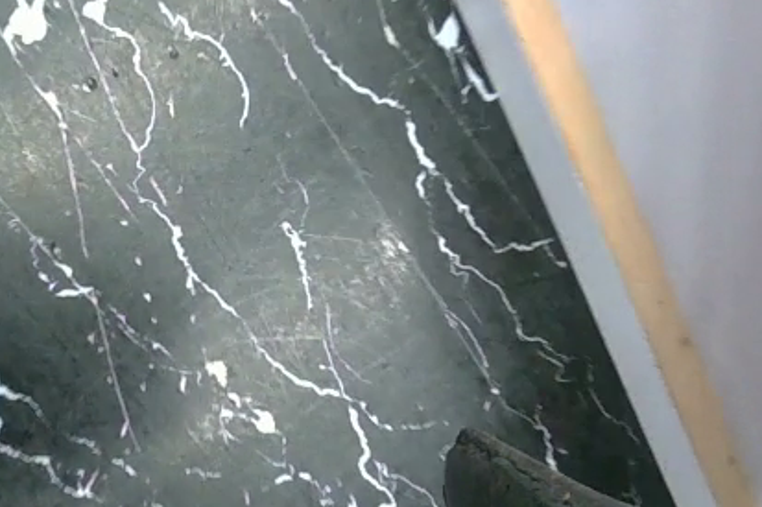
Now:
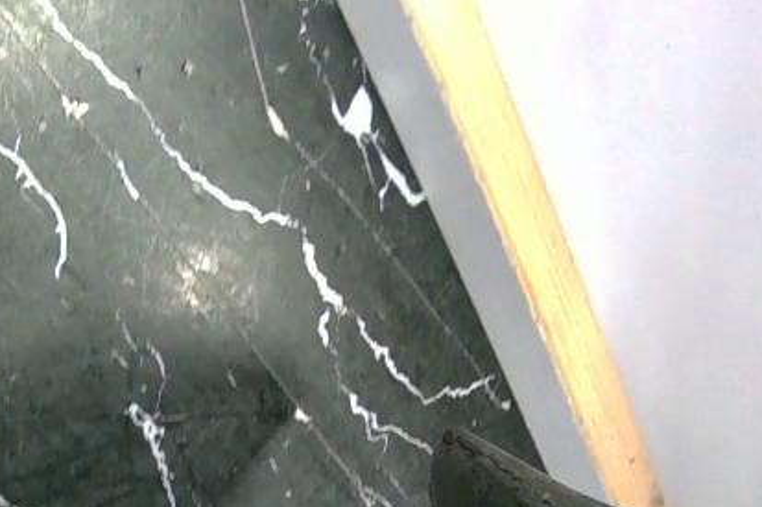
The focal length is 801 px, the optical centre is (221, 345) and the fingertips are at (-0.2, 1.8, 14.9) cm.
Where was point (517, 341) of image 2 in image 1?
[567, 205]
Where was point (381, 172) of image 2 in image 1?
[464, 75]
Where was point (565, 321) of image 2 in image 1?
[602, 182]
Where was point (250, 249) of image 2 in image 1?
[369, 122]
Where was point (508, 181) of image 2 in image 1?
[556, 74]
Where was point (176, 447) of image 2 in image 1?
[314, 257]
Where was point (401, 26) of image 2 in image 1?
out of view
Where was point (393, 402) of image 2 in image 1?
[472, 248]
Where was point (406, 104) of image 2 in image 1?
[482, 27]
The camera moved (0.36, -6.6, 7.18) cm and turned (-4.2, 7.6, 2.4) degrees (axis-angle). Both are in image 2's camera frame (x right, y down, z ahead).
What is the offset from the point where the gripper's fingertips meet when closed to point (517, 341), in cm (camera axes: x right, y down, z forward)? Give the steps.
In image 1: (567, 205)
Lens distortion: small
Without the rotation = (567, 205) rotated by (4.2, -7.6, -2.4) degrees = (444, 140)
Parallax in y = 140 − 341 = -201 px
Pixels from centre = 140 − 345 = -205 px
Depth = (focal length × move down − pixels from centre × move ahead) ÷ parallax = (801 × (-6.6) − (-205) × 7.18) ÷ (-201) = (-5286.6 − (-1471.9)) ÷ (-201) = -3814.7 ÷ (-201) = 19.0 cm
Right of the camera = (x − centre x) × depth ÷ focal length = (517 − 221) × 19.0 ÷ 801 = 7.0 cm
Down from the camera = (y − centre y) × depth ÷ focal length = (341 − 345) × 19.0 ÷ 801 = -0.1 cm
Offset = (right, down, depth) − fingertips = (7.0, -0.1, 19.0) − (-0.2, 1.8, 14.9) = (7.2, -1.9, 4.1) cm
Would the fingertips close on that exact spot? no
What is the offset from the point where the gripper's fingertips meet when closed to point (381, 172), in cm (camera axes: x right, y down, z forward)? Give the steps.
In image 1: (464, 75)
Lens distortion: small
Without the rotation = (464, 75) rotated by (4.2, -7.6, -2.4) degrees = (344, 9)
Parallax in y = 9 − 172 = -163 px
Pixels from centre = 9 − 345 = -336 px
Depth = (focal length × move down − pixels from centre × move ahead) ÷ parallax = (801 × (-6.6) − (-336) × 7.18) ÷ (-163) = (-5286.6 − (-2412.48)) ÷ (-163) = -2874.12 ÷ (-163) = 17.6 cm
Right of the camera = (x − centre x) × depth ÷ focal length = (381 − 221) × 17.6 ÷ 801 = 3.5 cm
Down from the camera = (y − centre y) × depth ÷ focal length = (172 − 345) × 17.6 ÷ 801 = -3.8 cm
Offset = (right, down, depth) − fingertips = (3.5, -3.8, 17.6) − (-0.2, 1.8, 14.9) = (3.7, -5.6, 2.7) cm
Would the fingertips close on that exact spot? no
